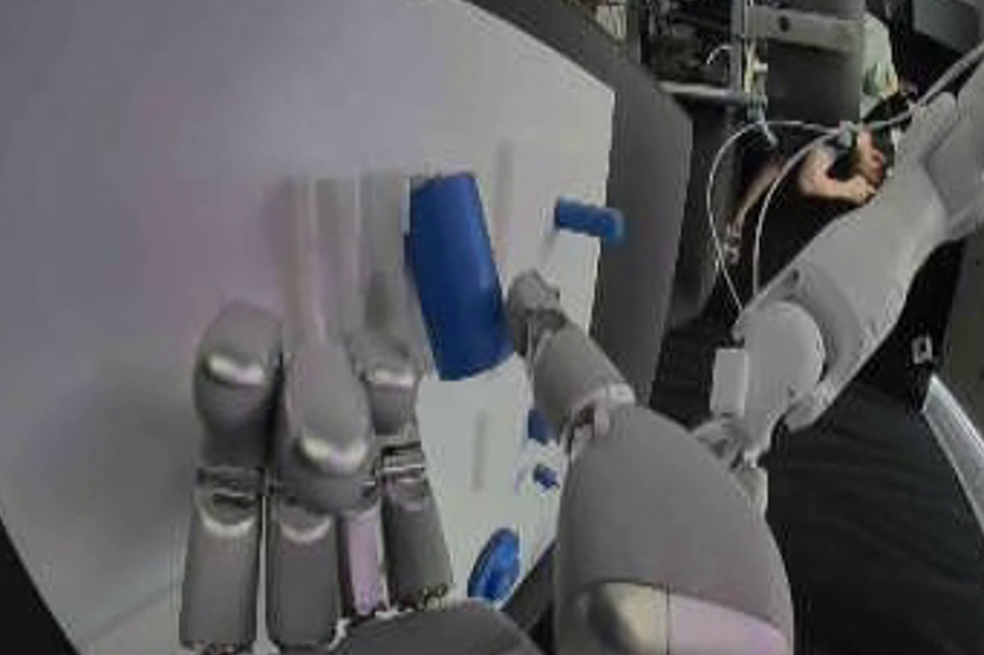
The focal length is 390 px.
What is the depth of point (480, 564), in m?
0.285
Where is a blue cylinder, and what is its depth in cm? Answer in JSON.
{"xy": [451, 249], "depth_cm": 13.6}
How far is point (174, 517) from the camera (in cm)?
11.0
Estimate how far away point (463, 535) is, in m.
0.260
